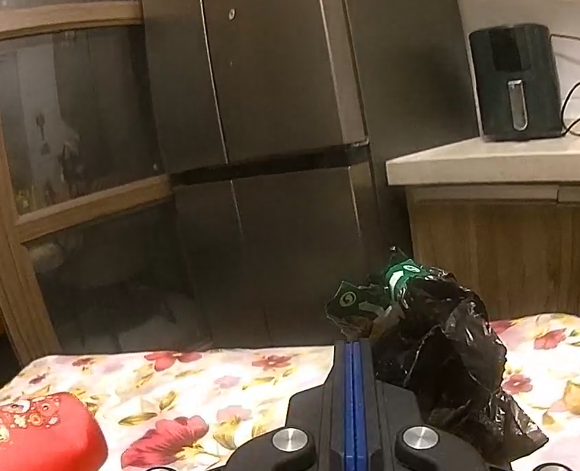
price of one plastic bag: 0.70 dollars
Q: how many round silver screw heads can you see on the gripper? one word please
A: two
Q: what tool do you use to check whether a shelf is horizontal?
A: a spirit level
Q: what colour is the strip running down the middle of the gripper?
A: the strip is blue.
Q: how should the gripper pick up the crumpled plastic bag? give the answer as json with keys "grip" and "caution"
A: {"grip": "pinch a gathered fold near the top", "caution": "lift slowly so the thin plastic doesn't tear"}
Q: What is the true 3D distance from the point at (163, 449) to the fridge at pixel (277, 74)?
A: 74.4 centimetres.
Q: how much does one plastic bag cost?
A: 0.70 dollars
